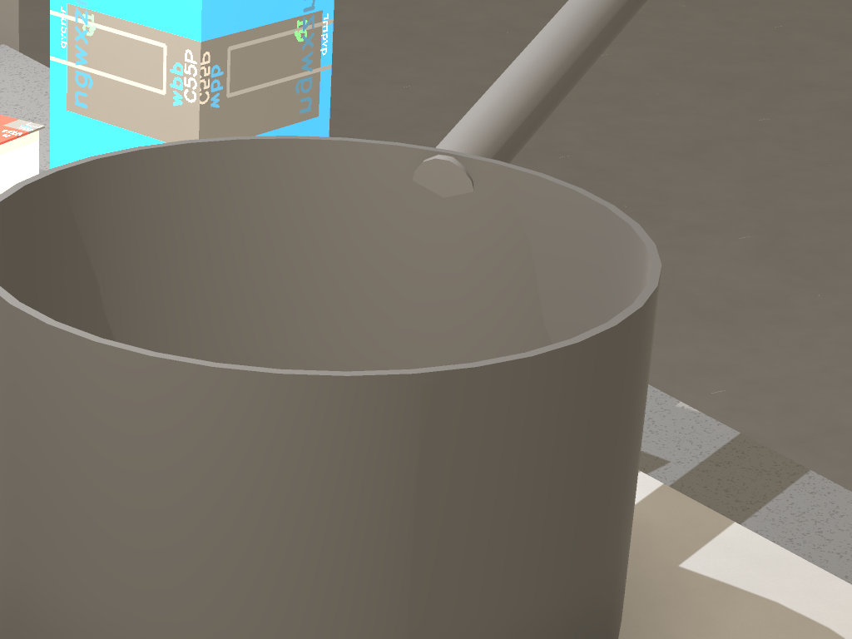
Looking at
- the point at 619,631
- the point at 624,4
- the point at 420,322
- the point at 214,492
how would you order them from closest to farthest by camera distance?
the point at 214,492 < the point at 619,631 < the point at 420,322 < the point at 624,4

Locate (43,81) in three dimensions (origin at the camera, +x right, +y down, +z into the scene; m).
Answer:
(-0.183, -0.114, 1.348)

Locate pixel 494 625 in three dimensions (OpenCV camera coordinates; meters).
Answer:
(0.019, 0.084, 0.771)

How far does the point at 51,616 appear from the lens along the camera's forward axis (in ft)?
2.566

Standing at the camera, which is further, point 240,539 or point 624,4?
point 624,4

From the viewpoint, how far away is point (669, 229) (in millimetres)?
3242

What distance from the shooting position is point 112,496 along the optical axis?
2.468 feet

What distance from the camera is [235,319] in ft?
3.029

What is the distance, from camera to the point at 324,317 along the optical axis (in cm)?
92.7

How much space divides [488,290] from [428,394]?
0.178m

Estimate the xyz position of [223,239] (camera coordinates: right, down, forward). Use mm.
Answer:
(-65, -26, 912)

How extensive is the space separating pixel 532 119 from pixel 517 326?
0.256 ft

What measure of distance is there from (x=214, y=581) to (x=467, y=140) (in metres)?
0.215

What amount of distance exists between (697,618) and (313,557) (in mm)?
163

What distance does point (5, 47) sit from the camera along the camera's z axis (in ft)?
4.583

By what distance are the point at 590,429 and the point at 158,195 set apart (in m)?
0.193

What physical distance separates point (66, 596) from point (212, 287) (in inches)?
6.62

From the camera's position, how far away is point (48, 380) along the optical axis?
29.68 inches

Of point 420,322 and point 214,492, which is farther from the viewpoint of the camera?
point 420,322

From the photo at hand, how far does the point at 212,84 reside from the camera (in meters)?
0.948

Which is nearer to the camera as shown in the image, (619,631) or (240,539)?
(240,539)

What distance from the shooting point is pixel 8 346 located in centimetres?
76.6

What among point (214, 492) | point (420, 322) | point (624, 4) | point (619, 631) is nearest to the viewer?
point (214, 492)
